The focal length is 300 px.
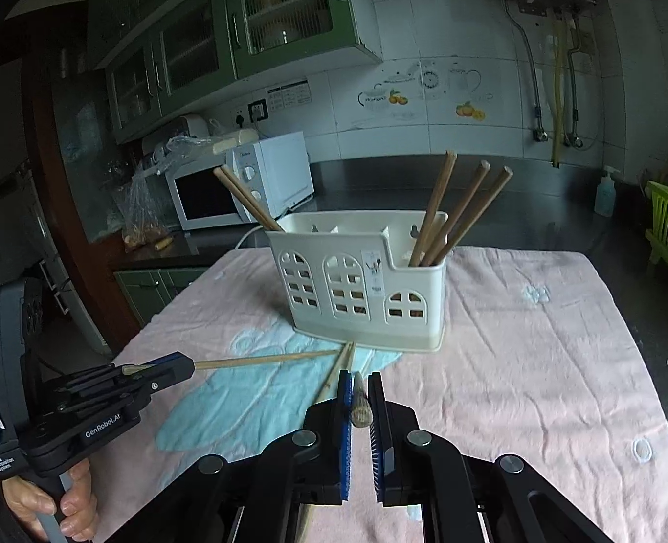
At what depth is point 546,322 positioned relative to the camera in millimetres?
312

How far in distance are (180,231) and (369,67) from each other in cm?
92.5

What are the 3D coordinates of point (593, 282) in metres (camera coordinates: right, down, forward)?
(0.416, 0.004, 0.353)

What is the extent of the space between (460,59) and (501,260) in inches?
29.73

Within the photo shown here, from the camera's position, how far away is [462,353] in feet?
0.997

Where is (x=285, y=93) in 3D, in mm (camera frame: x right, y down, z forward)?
(-193, -686, 1004)

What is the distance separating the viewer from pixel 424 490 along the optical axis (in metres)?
0.057

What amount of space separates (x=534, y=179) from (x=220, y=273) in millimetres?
997

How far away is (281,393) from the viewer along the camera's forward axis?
303 millimetres

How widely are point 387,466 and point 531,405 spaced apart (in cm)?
24.3

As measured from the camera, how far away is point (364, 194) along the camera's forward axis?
101.1cm

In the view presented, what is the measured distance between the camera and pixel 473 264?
0.459m

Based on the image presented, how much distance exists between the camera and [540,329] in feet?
1.000

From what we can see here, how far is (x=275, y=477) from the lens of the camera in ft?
0.192

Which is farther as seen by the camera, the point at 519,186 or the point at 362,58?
the point at 519,186

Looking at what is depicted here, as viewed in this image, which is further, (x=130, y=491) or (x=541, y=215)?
(x=541, y=215)

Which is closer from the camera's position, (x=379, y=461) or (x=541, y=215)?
(x=379, y=461)

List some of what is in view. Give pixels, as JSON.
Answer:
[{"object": "soap bottle", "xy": [606, 192]}]
